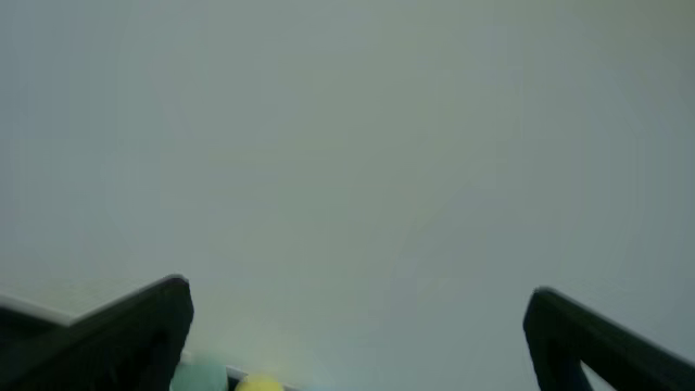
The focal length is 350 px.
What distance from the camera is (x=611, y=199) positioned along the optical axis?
1.375 feet

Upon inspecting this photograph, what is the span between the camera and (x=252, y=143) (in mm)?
412

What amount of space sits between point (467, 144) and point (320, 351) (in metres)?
0.337

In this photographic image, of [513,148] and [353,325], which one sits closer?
[513,148]

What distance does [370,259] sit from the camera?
441 millimetres

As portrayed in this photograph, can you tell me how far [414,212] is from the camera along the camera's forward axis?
0.422 meters

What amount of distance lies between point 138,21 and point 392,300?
451 millimetres

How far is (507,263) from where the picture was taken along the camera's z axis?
1.419ft

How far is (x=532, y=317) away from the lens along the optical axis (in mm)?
93

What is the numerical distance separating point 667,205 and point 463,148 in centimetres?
25.6

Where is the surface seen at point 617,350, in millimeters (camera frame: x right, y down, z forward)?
(52, 29, 65)

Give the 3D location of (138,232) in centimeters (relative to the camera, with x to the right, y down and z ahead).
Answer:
(-26.2, 4.8, 45.6)

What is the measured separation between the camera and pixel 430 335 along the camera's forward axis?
47.3cm

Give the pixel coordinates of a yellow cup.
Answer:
[261,382]

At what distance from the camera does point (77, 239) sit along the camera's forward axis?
1.539 feet

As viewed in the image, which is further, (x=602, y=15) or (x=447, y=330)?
(x=447, y=330)

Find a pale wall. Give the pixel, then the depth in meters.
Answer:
(348, 129), 0.412 meters

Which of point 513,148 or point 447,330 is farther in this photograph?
point 447,330

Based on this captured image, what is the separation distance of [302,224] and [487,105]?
10.15 inches

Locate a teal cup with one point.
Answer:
[201,377]
